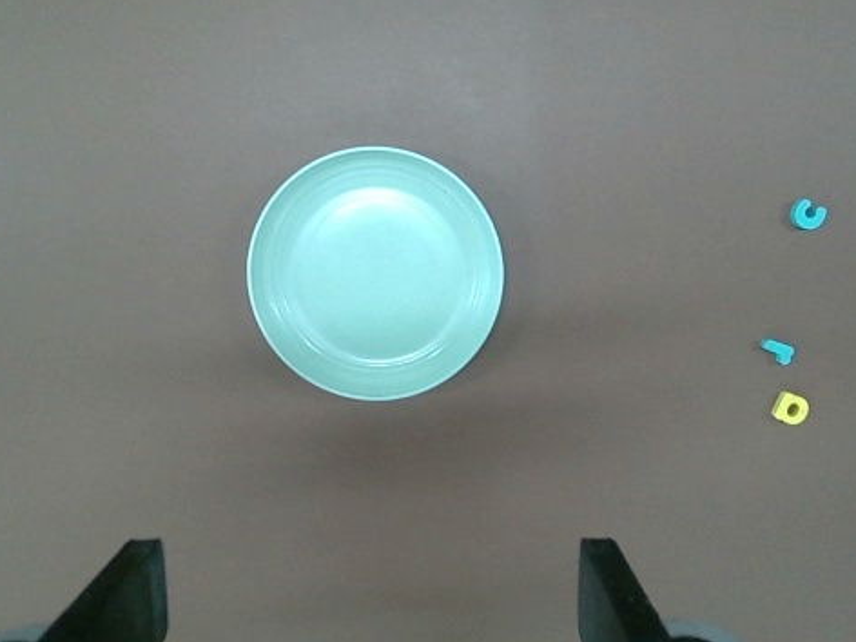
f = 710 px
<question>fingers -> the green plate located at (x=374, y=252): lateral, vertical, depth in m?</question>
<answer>left 0.026 meters, up 0.056 meters, forward 0.401 meters</answer>
